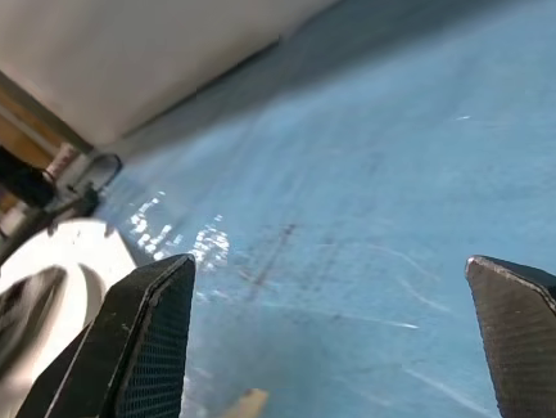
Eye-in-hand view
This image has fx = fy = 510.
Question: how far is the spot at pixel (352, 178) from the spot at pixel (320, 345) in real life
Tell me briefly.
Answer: Looks like 12.0 centimeters.

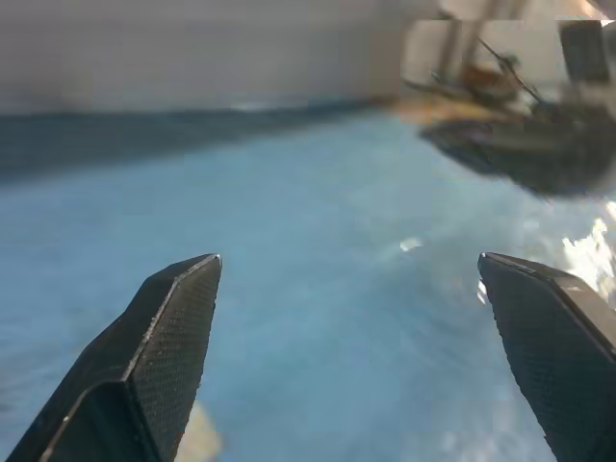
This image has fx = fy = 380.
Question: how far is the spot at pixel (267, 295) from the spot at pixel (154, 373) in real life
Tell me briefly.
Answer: Looks like 19.5 centimeters.

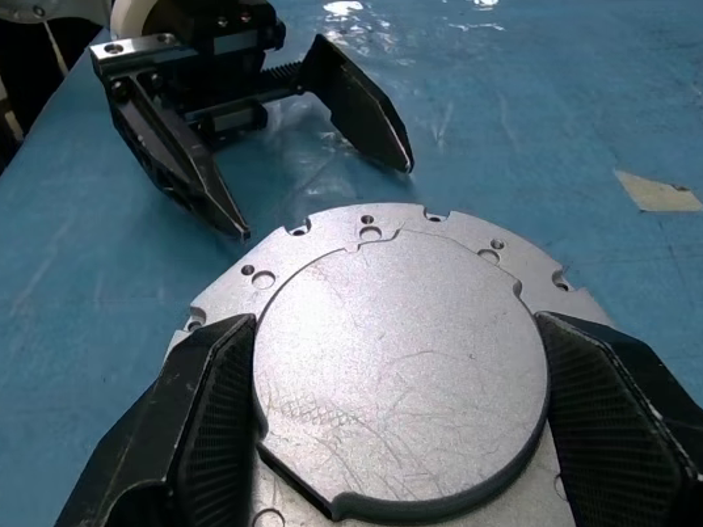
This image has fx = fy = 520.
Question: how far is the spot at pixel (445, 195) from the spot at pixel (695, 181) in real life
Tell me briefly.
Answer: Looks like 11.0 centimeters.

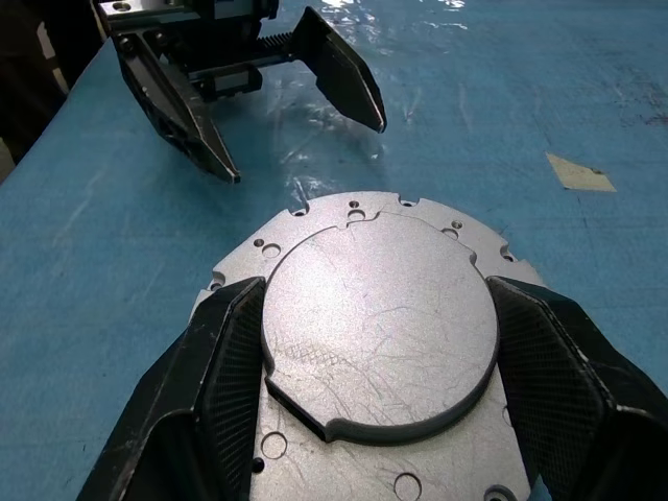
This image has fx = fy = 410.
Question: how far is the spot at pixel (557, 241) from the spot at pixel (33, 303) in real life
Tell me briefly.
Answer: Looks like 21.3 centimeters.

